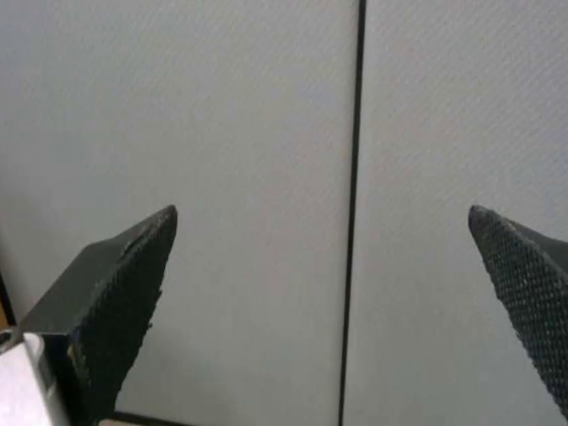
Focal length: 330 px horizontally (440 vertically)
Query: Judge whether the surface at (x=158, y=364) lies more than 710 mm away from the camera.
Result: no
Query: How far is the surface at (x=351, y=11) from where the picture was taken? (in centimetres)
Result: 33.8 cm
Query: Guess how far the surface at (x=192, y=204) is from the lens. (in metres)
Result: 0.444 m
